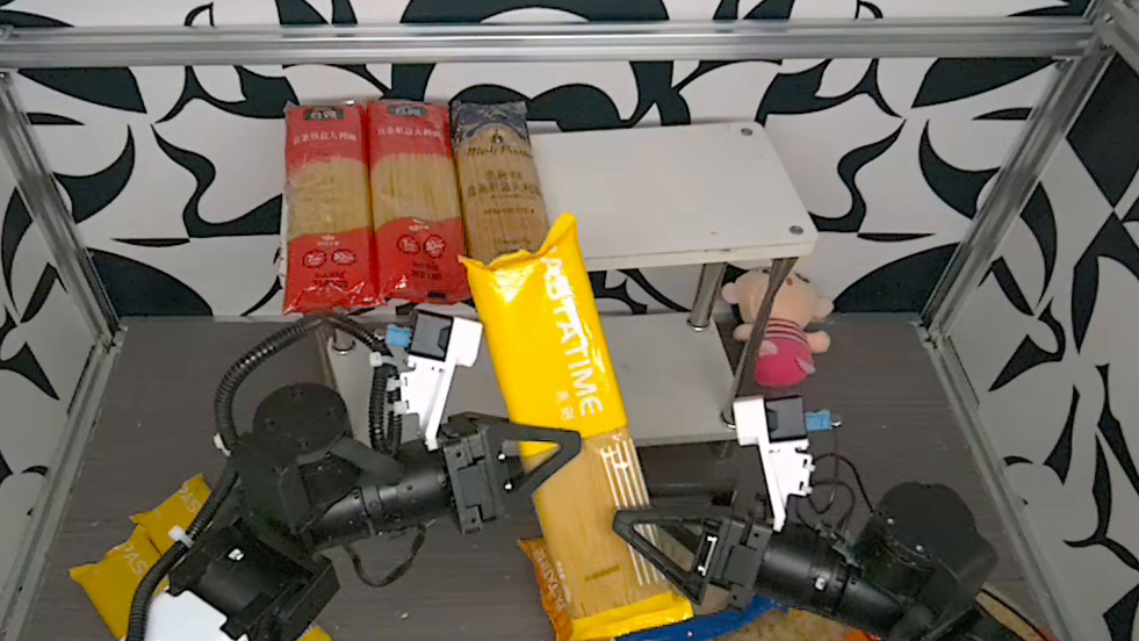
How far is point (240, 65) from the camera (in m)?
0.999
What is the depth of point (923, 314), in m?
1.296
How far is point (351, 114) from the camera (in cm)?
91.2
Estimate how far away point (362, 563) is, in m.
0.629
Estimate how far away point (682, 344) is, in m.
1.148
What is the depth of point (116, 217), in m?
1.163
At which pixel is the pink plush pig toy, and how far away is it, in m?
(795, 338), 1.147 m
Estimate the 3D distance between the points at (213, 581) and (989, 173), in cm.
107.7
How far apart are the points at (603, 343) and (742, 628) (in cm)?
42.7
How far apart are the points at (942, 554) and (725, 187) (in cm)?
47.7
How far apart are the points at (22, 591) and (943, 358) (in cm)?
126.0
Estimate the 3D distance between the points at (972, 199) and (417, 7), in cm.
75.4
